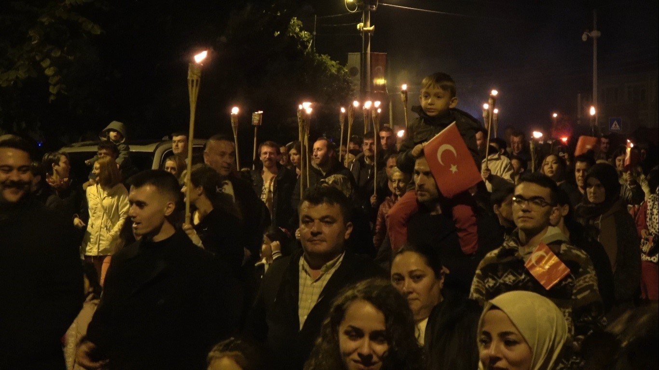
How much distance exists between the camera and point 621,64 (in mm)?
60156

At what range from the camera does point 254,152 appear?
1359cm

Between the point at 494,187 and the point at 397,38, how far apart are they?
49.1 meters

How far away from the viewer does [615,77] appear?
6462 cm

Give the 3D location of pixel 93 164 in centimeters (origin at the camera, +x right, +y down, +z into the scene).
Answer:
(-276, -24, 1139)

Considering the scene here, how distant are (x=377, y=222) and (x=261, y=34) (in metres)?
16.6

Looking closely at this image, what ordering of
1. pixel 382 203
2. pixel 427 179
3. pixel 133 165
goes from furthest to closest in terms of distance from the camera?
pixel 133 165 > pixel 382 203 > pixel 427 179

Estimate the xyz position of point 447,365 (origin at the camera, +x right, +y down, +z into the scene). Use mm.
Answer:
(570, 876, 4695)

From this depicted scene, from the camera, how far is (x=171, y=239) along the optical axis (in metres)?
5.49

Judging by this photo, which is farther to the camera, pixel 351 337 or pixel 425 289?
pixel 425 289

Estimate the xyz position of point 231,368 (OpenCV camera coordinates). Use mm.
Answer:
(-476, 894, 4730)

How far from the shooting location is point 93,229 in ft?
34.3

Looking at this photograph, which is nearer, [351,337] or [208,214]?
[351,337]

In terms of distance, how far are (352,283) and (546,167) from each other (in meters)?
7.07

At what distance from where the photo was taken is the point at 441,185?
6.14 m

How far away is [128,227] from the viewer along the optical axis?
708cm

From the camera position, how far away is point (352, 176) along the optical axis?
11359 mm

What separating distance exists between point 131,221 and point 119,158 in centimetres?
595

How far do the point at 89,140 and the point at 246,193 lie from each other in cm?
902

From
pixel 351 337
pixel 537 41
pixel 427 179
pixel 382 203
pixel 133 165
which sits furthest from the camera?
pixel 537 41

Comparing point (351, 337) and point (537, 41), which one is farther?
point (537, 41)

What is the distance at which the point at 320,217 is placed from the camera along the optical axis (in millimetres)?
5301

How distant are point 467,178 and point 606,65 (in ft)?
192
